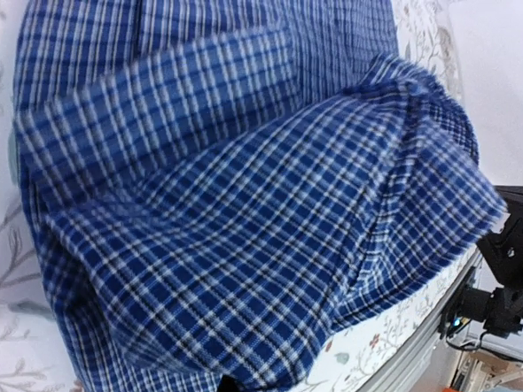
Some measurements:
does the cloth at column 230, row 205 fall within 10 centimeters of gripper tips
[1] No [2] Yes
2
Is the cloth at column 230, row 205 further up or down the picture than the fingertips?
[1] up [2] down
1
